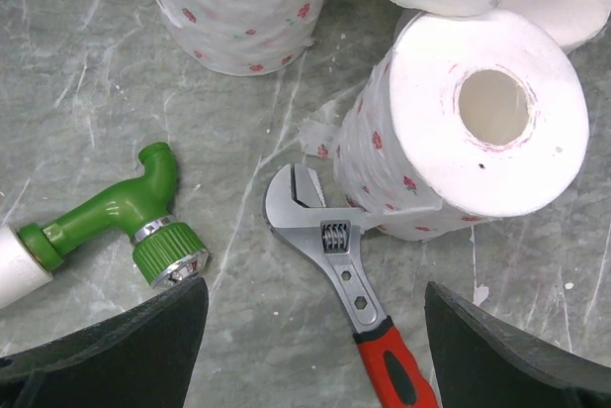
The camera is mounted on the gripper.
To list the red-handled wrench at (x=322, y=230) ahead of the green pipe fitting at (x=128, y=208) when naming things across the image from one edge to the other, which edge, right or left, do you begin at?
Right.

If I put my fingers on the right side of the green pipe fitting at (x=128, y=208), from the camera's view, are they between the green pipe fitting at (x=128, y=208) and the red-handled wrench at (x=322, y=230)?
Yes.

